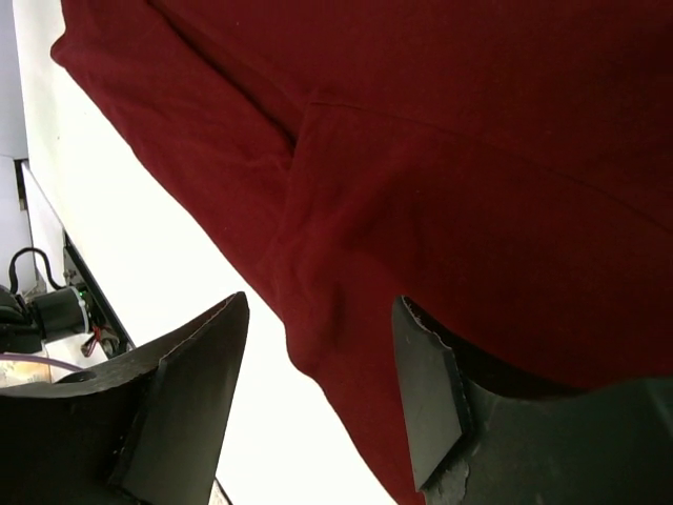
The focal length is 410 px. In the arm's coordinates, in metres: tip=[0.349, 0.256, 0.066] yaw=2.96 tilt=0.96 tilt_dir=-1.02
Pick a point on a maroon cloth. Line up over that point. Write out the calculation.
Maroon cloth: pixel (464, 157)
Spot straight below the gripper: (389, 281)
Error right in the picture ≈ 0.032 m
Error up in the picture ≈ 0.053 m
Picture right, in the arm's axes = (cos(yaw), sin(yaw)) = (cos(2.96), sin(2.96)) = (-0.984, 0.181)
Picture up, in the arm's axes = (-sin(yaw), cos(yaw)) = (-0.181, -0.984)
Move = error right * picture right + error up * picture up = 0.032 * (-0.984, 0.181) + 0.053 * (-0.181, -0.984) = (-0.041, -0.046) m
New position = tip + move = (0.349, 0.256) + (-0.041, -0.046) = (0.308, 0.210) m
Length of the move = sqrt((-0.041)^2 + (-0.046)^2) = 0.062 m
Lined up before moving (within 0.02 m)? 0.062 >= 0.02, so no
